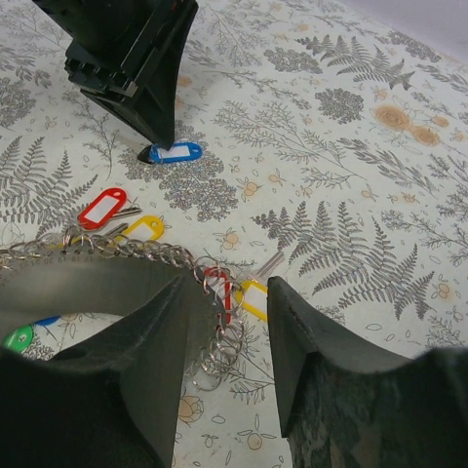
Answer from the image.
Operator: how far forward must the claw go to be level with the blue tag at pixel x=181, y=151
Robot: 21.0 cm
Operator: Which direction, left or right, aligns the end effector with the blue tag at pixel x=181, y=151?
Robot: left
